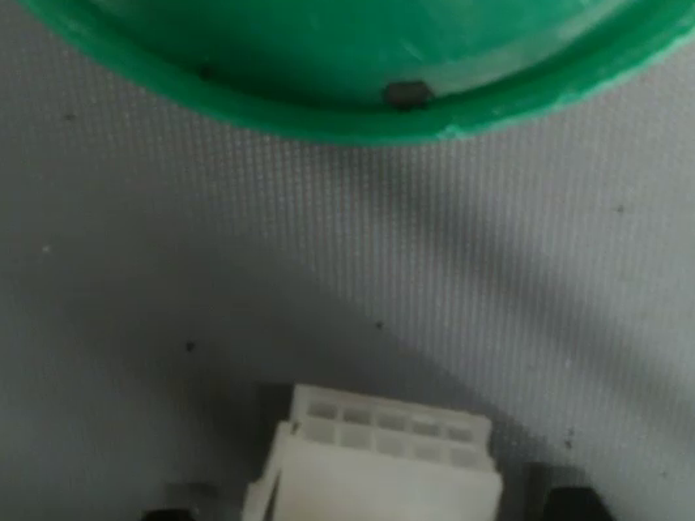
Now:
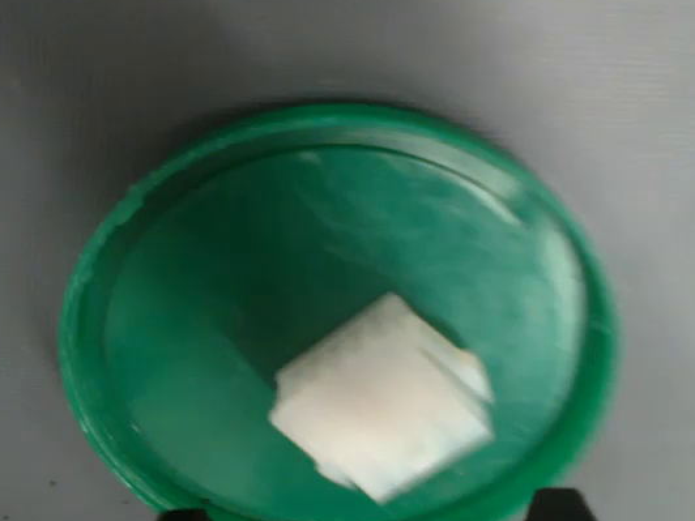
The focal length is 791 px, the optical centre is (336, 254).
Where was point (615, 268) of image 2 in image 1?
out of view
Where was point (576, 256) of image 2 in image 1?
out of view
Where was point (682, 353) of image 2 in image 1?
out of view
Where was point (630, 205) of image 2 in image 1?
out of view
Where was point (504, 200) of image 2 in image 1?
out of view
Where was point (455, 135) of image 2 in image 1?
out of view
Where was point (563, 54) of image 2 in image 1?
out of view
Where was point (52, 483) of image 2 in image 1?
out of view
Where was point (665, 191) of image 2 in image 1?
out of view
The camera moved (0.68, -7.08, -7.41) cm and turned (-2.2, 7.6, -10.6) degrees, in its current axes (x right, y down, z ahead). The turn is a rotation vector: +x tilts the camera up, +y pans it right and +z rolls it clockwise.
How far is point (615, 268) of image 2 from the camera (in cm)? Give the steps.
Same point in image 1: out of view, so can't triangulate
Estimated depth ≈ 12.8 cm
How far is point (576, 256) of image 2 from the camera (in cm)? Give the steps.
Same point in image 1: out of view, so can't triangulate
Estimated depth ≈ 12.3 cm
